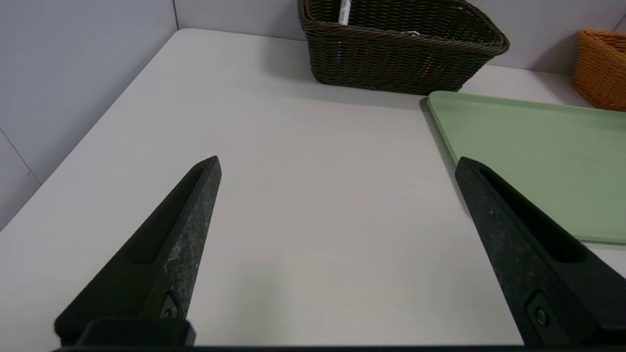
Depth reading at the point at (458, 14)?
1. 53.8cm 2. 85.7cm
1
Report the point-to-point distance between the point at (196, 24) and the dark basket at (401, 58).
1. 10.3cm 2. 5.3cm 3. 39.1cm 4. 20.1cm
3
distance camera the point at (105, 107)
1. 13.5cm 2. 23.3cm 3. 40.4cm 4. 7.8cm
3
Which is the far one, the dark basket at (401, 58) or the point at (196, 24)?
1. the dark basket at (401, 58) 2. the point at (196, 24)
2
